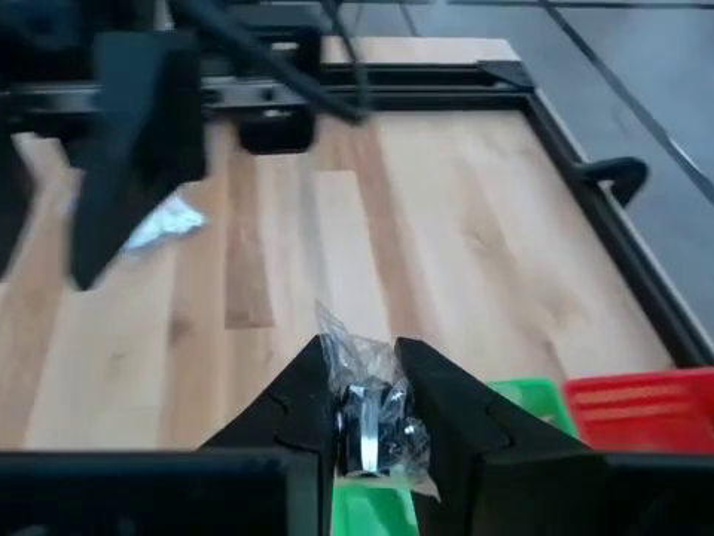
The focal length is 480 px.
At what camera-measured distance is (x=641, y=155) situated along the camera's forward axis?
2.187 meters

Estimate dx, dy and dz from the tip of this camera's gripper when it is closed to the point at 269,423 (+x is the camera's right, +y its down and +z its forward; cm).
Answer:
(-1.4, 0.2, -4.5)

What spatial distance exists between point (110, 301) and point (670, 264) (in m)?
1.891

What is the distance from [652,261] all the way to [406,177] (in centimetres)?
24.0

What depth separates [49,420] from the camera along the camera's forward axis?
1.029 ft

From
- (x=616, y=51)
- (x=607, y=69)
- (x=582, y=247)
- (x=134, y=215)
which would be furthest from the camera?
(x=616, y=51)

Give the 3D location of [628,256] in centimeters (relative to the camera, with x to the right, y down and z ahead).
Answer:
(24.7, -1.0, 46.0)

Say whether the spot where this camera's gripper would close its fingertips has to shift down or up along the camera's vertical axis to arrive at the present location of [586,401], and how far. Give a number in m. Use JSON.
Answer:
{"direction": "down", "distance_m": 0.070}

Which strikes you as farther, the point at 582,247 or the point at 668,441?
the point at 582,247

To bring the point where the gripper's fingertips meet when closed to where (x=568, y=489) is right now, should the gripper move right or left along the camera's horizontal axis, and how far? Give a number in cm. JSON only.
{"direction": "right", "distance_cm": 1.6}

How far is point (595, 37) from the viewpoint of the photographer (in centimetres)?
292.7

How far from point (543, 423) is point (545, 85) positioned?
108.47 inches

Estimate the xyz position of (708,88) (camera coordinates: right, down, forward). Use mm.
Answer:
(1816, -930, 2640)

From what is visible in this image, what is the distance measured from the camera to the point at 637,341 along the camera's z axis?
0.419 m

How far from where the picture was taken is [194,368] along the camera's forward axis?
0.352 m

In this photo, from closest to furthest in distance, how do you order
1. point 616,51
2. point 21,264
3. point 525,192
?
point 21,264, point 525,192, point 616,51

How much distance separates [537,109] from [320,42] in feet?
1.626

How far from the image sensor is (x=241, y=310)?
38.8 cm

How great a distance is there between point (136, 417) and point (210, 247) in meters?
0.160

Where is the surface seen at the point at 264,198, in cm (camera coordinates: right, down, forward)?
(-9.2, -6.8, 47.2)

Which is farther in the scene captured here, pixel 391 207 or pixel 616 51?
pixel 616 51

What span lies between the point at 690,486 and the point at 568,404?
11.88 inches

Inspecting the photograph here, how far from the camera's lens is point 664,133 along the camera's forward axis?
7.617 feet

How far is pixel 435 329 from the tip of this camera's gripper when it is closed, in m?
0.299

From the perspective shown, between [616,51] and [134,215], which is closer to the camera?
[134,215]

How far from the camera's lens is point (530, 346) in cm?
40.2

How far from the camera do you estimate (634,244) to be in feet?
1.537
